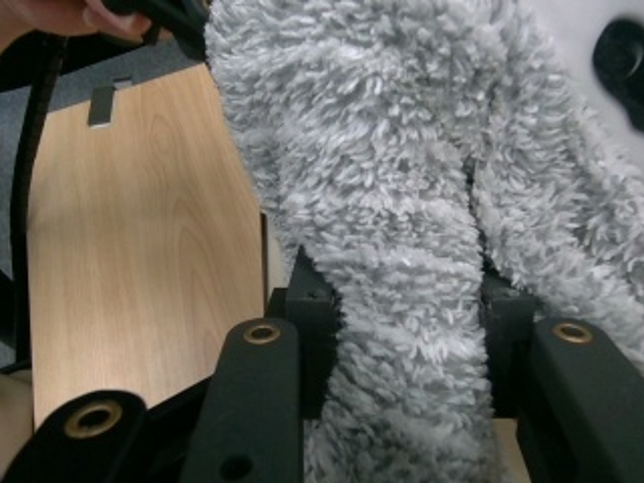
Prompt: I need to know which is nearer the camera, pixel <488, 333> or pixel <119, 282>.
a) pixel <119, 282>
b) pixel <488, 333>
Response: b

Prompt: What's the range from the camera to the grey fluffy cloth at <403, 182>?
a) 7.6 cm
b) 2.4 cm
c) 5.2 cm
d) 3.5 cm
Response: a

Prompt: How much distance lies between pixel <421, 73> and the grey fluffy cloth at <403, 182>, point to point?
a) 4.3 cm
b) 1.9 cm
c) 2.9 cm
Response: b

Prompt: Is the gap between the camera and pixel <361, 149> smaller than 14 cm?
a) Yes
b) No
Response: a

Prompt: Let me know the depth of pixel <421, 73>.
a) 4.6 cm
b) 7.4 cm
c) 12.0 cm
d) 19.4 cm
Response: b

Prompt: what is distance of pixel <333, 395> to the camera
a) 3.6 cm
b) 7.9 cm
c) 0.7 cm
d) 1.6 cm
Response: b

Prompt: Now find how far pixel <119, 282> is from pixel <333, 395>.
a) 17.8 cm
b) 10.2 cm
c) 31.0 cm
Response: c

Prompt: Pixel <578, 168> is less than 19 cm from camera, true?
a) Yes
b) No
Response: a

